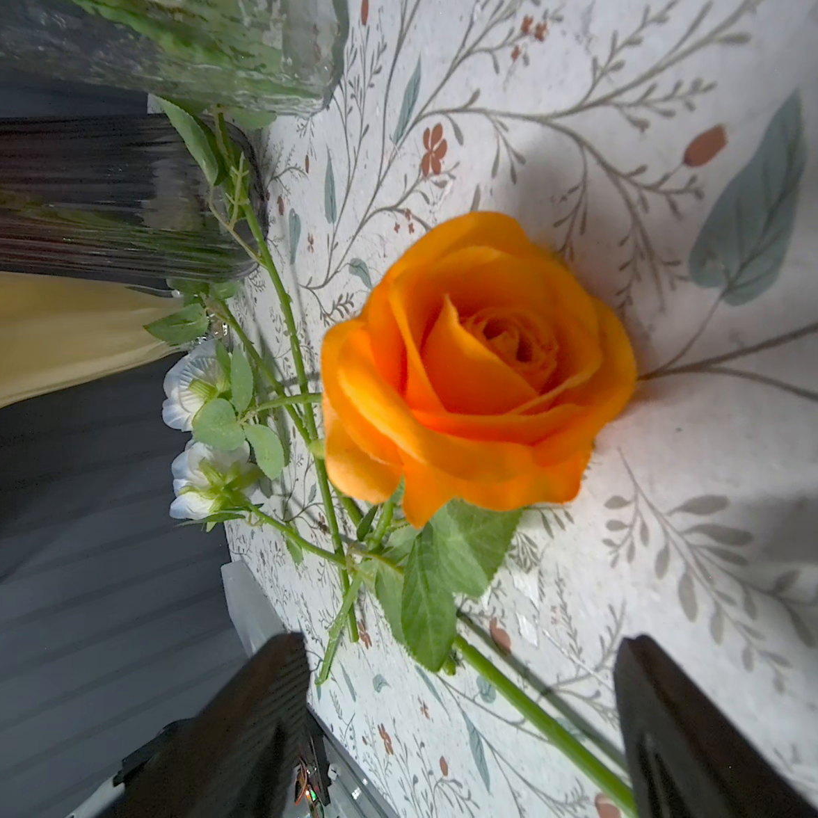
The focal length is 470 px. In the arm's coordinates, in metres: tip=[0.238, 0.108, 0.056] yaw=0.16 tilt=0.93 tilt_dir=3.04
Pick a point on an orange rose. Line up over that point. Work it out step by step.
Orange rose: at (475, 366)
Going straight down, the gripper lands at: (622, 562)
Offset right in the image ≈ -0.012 m
Offset up in the image ≈ 0.054 m
Image right, in the arm's axes = (cos(yaw), sin(yaw)) = (cos(0.16), sin(0.16)) = (0.987, 0.159)
Image up, in the arm's axes = (-sin(yaw), cos(yaw)) = (-0.159, 0.987)
Move = offset right · image right + offset up · image up = -0.012 · (0.987, 0.159) + 0.054 · (-0.159, 0.987) = (-0.020, 0.051) m
Goal = tip + move = (0.238, 0.108) + (-0.020, 0.051) = (0.218, 0.159) m
Distance to move = √((-0.020)² + 0.051²) = 0.055 m
Already lined up (within 0.02 m)? 0.055 ≥ 0.02, so no
